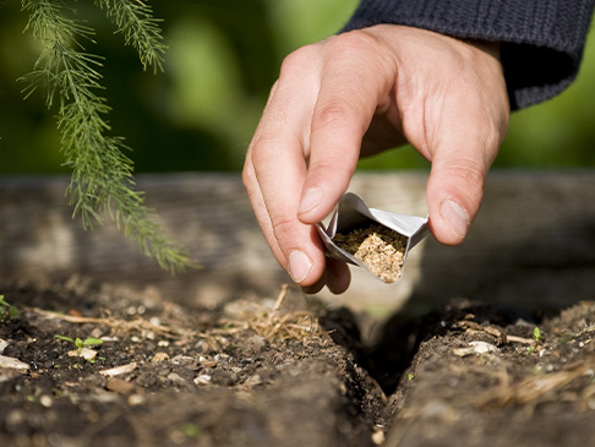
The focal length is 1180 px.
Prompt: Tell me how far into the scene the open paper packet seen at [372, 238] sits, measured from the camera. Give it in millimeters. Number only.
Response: 585

